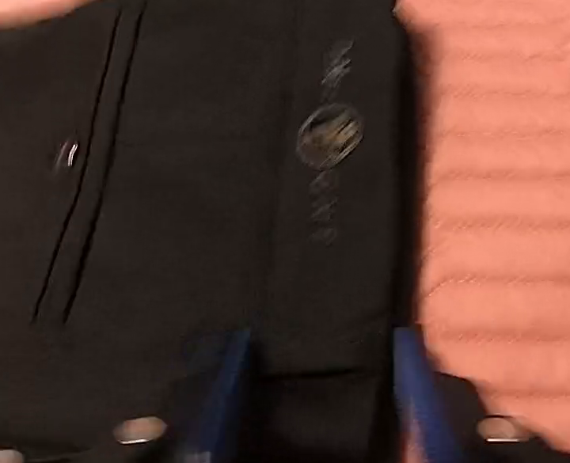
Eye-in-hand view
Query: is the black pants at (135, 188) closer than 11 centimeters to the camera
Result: No
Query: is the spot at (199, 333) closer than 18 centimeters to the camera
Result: Yes
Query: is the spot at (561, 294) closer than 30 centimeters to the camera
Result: Yes
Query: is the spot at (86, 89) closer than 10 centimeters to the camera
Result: No
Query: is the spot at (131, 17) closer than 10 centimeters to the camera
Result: No
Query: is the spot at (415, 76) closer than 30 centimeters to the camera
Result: Yes
